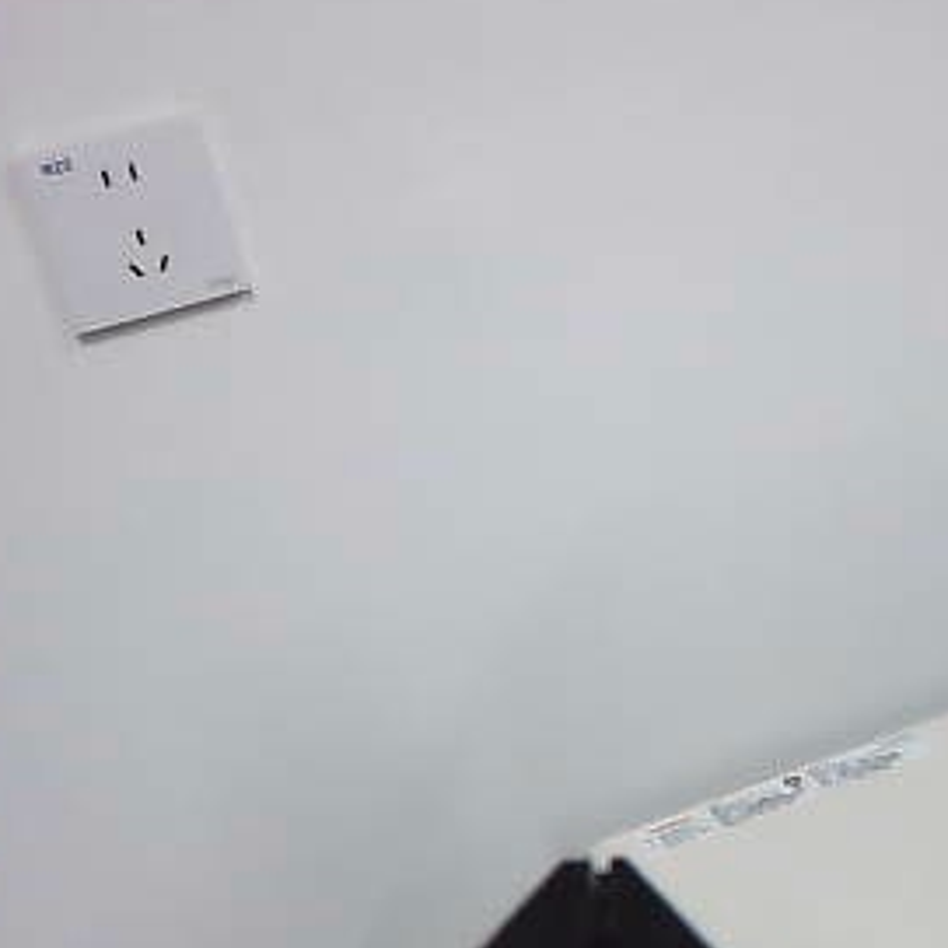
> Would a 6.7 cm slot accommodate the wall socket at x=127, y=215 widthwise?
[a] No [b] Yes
a
